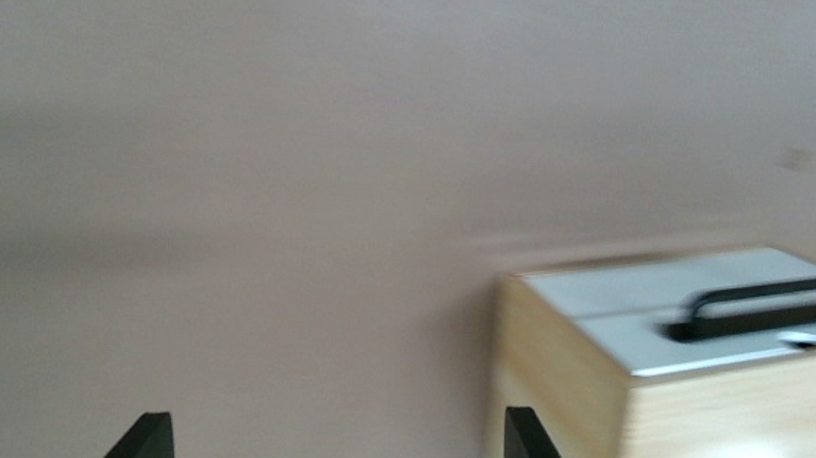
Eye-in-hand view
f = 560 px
Operator: What depth would a depth sensor at the camera report for the handle seen at <696, 328>?
Robot: 44.1 centimetres
Operator: Identify whether the handle seen at <696, 328> is left or right of the gripper in the image.
Robot: Right
